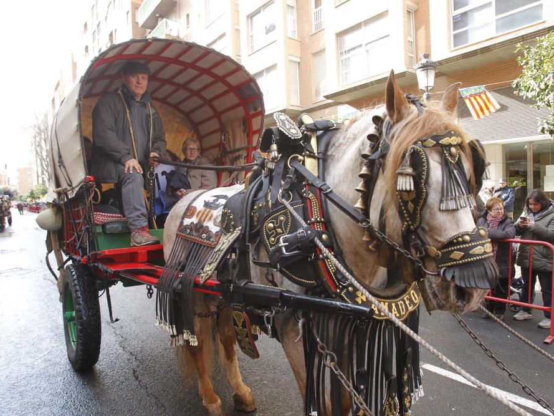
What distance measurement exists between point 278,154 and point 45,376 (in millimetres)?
3435

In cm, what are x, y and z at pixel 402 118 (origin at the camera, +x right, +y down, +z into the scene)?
(54, -38, 173)

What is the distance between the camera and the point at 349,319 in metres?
1.91

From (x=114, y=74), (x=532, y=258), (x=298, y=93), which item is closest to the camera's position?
(x=114, y=74)

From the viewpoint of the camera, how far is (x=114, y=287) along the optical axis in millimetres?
7931

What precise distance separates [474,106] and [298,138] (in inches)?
288

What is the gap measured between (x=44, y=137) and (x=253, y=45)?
31.9 m

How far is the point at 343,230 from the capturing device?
77.6 inches

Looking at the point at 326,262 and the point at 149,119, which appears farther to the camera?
the point at 149,119

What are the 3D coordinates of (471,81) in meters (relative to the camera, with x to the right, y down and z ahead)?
(5.38, -3.50, 11.11)

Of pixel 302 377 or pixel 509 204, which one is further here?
pixel 509 204

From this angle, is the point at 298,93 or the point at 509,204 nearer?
the point at 509,204

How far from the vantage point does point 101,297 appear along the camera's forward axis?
713 centimetres

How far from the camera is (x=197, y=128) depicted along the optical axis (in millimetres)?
5269

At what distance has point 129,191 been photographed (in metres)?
3.64

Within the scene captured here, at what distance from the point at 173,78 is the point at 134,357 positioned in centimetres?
305

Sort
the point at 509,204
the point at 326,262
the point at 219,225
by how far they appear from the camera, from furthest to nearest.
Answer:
the point at 509,204, the point at 219,225, the point at 326,262

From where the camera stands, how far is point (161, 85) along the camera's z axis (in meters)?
4.68

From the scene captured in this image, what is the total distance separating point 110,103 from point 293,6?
16.1 meters

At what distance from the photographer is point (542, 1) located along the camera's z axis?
9.38 metres

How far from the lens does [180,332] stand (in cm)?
302

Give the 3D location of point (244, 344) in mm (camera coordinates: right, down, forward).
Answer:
(-195, 828, 2482)

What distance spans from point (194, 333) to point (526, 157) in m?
11.0
